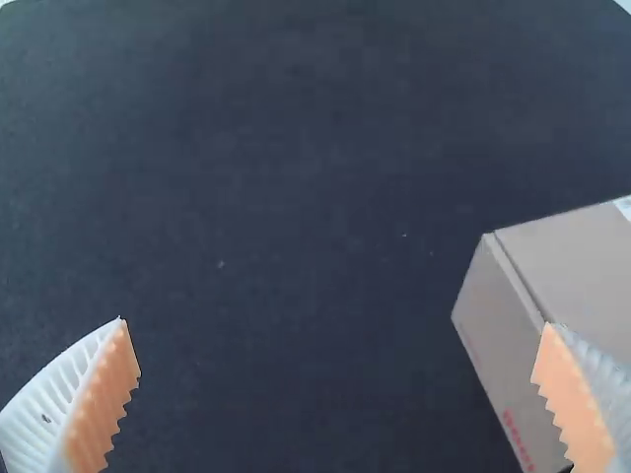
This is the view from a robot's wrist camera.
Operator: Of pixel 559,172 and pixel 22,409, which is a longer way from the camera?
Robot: pixel 559,172
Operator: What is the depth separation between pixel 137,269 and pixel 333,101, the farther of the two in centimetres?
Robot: 12.2 centimetres
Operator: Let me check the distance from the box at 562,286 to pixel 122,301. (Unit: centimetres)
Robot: 27.0 centimetres
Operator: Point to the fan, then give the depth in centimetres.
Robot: not visible
